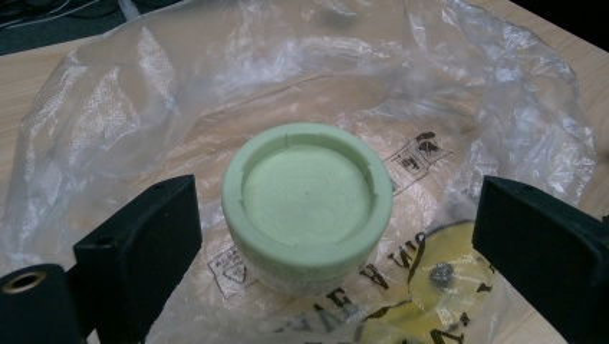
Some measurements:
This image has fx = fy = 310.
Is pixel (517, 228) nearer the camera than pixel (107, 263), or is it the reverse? Pixel (107, 263).
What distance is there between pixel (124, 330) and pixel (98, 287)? 0.4 inches.
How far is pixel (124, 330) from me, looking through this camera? 2.5 inches.
